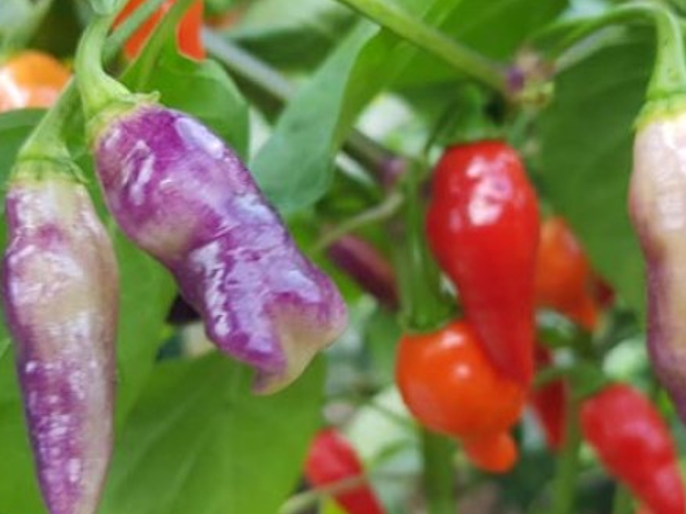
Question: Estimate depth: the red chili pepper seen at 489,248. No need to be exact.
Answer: approx. 0.46 meters

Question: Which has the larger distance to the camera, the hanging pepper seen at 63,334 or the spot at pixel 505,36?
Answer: the spot at pixel 505,36

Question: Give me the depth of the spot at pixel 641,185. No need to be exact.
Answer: approx. 0.38 meters

